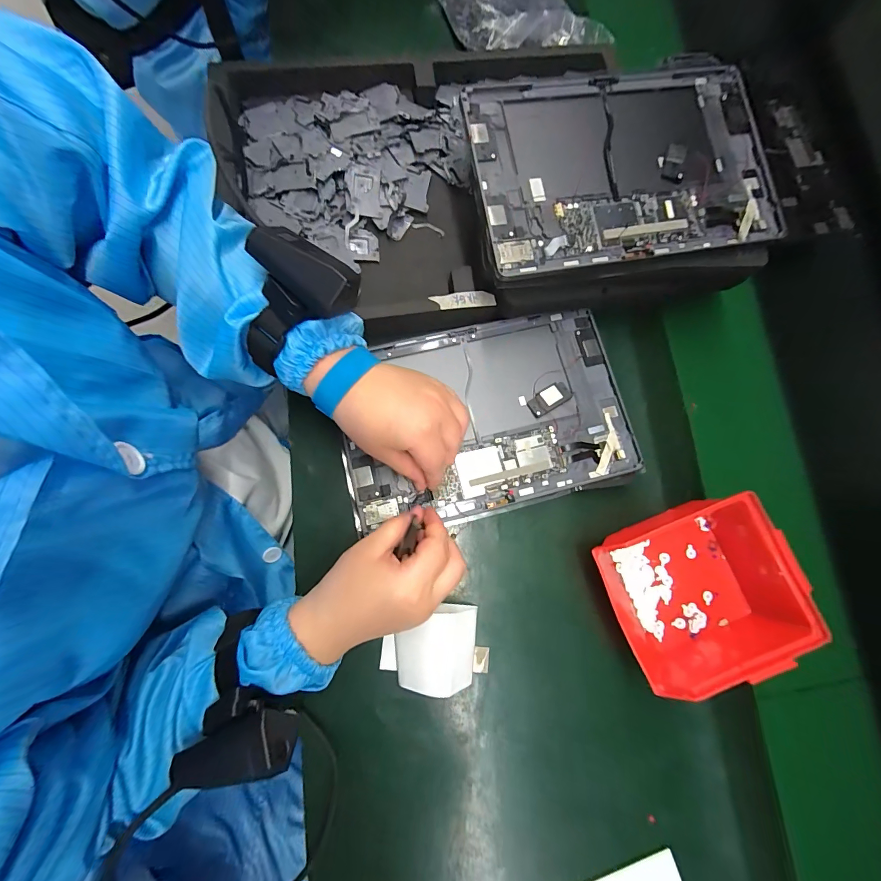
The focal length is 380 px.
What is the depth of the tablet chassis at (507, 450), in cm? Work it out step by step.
Opposite edges: (342, 462), (618, 392)
Real size ≈ 25.9 cm
Apparent size = √((618 − 342)² + (462 − 392)²) = 285 px
Distance from the camera = focal length × real size ÷ apparent size = 380 × 25.9 ÷ 285 = 34.5 cm
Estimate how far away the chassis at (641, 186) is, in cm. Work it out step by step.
Opposite edges: (476, 184), (760, 143)
Real size ≈ 24.4 cm
Apparent size = √((760 − 476)² + (184 − 143)²) = 287 px
Distance from the camera = focal length × real size ÷ apparent size = 380 × 24.4 ÷ 287 = 32.3 cm
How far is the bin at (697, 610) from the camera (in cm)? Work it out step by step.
Opposite edges: (680, 505), (755, 684)
Real size ≈ 16.3 cm
Apparent size = √((755 − 680)² + (684 − 505)²) = 194 px
Distance from the camera = focal length × real size ÷ apparent size = 380 × 16.3 ÷ 194 = 31.9 cm
